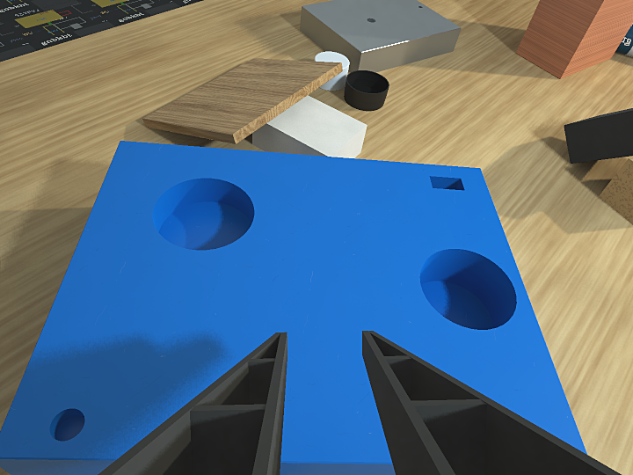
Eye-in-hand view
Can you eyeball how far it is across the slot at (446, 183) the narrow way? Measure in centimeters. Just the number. 1.0
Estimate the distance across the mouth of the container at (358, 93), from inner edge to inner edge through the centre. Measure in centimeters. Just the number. 3.6
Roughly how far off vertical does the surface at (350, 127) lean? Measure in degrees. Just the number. 90
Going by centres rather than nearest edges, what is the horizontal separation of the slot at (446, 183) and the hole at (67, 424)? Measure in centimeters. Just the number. 22.2
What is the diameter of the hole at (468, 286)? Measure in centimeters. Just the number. 4.7
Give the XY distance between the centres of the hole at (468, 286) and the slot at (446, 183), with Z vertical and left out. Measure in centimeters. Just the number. 7.4
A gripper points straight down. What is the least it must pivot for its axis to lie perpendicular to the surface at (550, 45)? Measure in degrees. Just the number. 90
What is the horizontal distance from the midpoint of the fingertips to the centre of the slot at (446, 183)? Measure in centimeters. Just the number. 15.7
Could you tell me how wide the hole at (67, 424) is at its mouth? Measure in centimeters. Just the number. 1.1
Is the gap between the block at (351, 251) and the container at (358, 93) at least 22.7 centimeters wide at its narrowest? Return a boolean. False
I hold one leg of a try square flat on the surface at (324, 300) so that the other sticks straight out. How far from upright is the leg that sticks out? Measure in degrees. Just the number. 0
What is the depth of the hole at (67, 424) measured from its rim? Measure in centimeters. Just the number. 0.7
